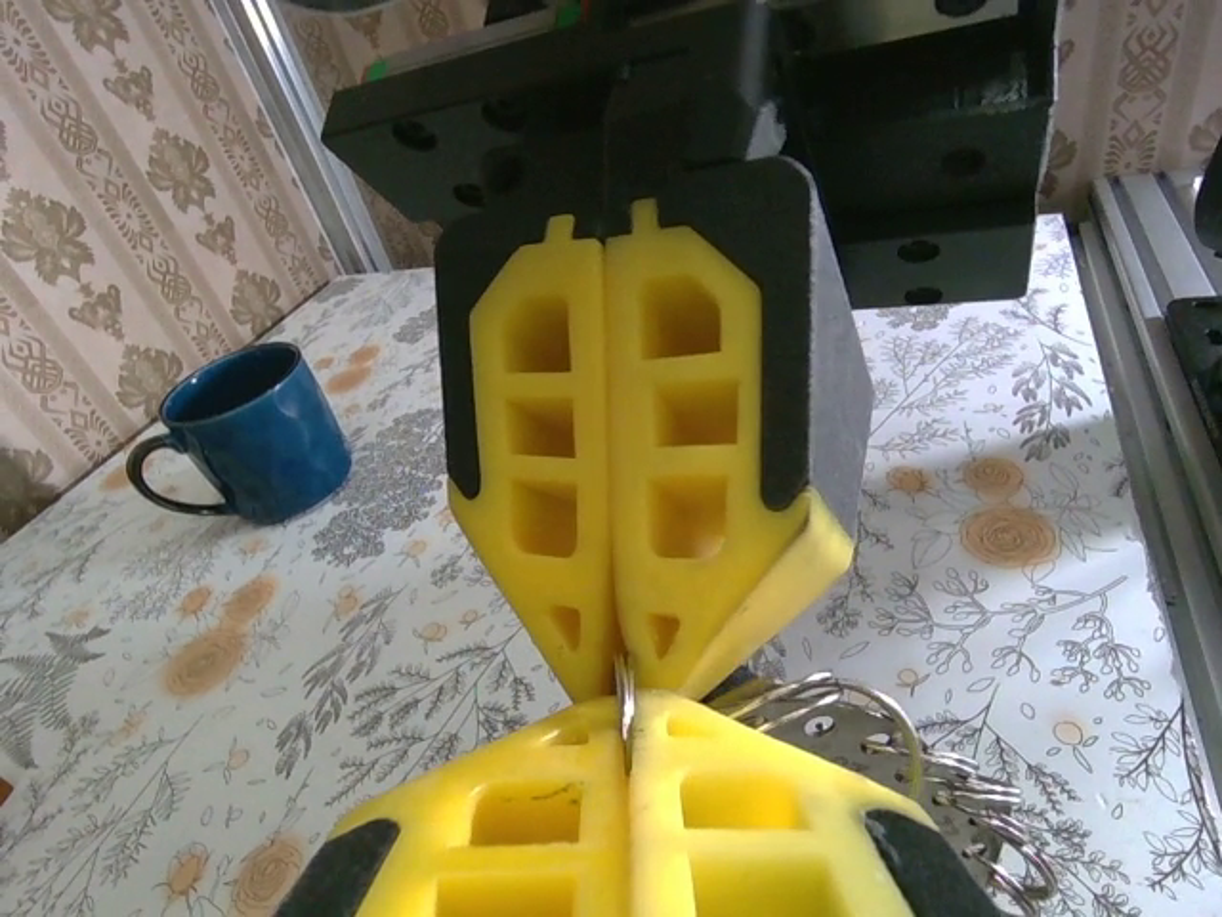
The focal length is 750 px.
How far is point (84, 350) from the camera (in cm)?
60.0
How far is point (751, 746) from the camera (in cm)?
7.6
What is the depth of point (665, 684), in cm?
9.3
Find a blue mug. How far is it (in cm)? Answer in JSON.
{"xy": [252, 434], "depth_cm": 42.7}
